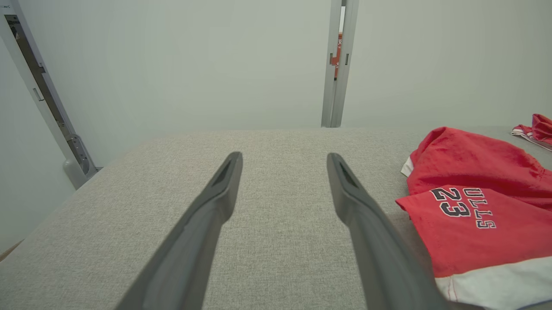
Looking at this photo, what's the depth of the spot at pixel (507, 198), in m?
0.228

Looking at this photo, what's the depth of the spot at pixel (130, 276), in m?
0.201

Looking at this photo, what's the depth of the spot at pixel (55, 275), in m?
0.200

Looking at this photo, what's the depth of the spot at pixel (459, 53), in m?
0.680

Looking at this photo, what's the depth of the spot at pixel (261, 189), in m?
0.297

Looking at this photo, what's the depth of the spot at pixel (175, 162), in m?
0.373

